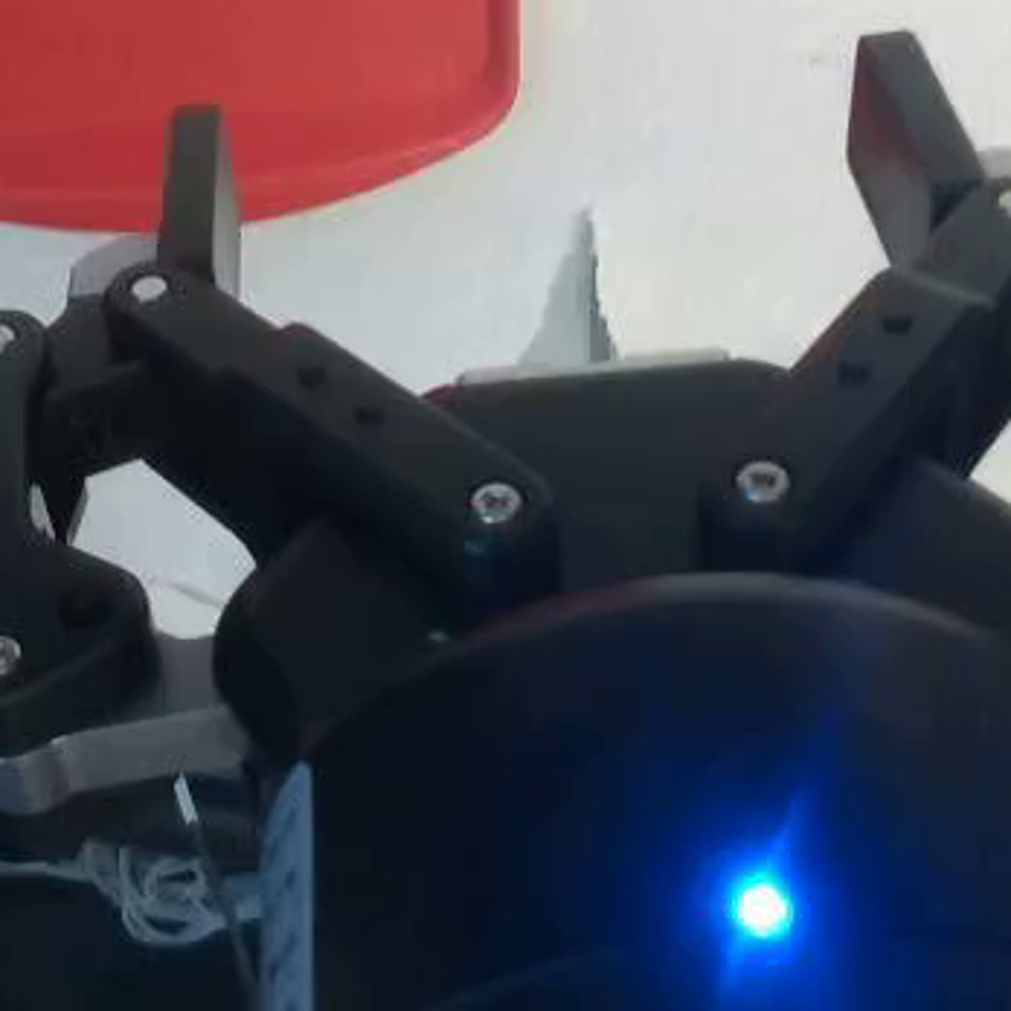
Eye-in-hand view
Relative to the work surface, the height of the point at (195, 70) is 0 centimeters.
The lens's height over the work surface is 52 centimeters.
